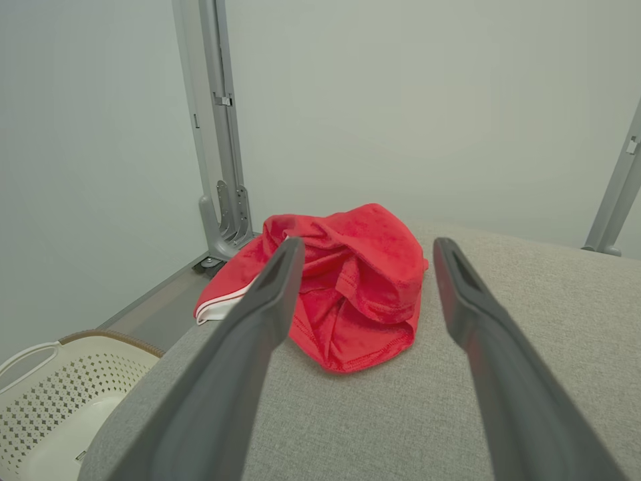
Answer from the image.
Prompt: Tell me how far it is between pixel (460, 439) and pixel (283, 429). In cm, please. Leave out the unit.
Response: 13.4

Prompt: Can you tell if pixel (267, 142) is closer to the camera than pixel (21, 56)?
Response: No.

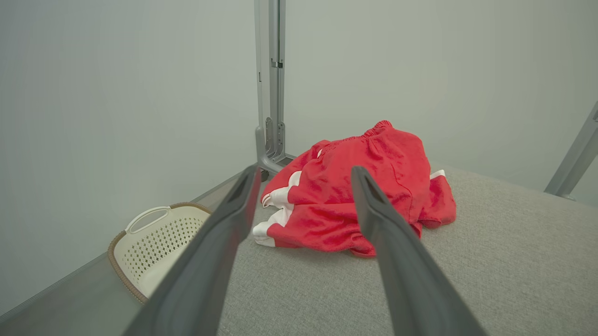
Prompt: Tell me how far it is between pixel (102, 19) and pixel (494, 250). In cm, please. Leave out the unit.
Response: 77.4

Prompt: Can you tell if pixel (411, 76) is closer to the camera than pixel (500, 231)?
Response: No.

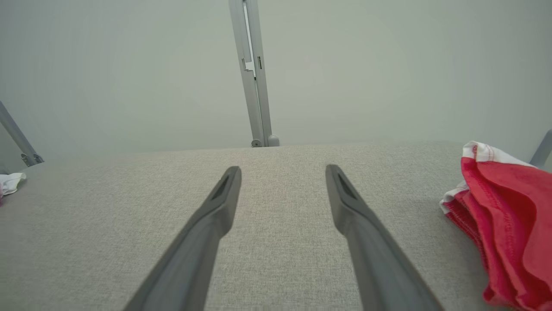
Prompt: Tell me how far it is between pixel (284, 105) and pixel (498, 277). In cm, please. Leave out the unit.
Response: 61.9

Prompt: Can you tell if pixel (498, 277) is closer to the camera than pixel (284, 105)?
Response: Yes.

